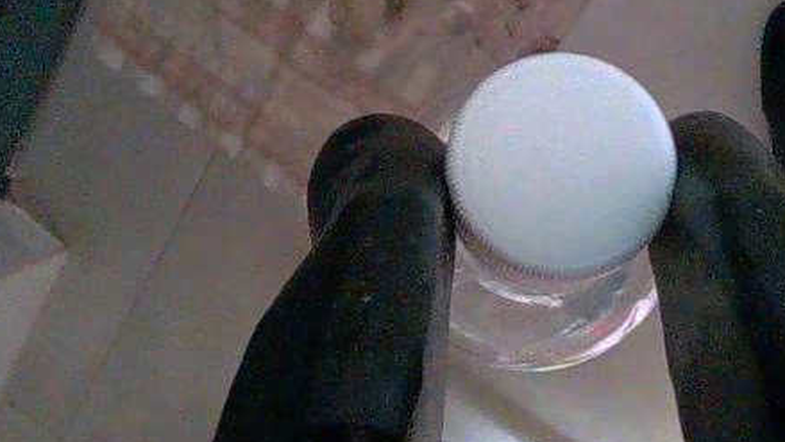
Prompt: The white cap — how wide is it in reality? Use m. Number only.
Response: 0.027

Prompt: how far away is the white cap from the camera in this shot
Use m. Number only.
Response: 0.086

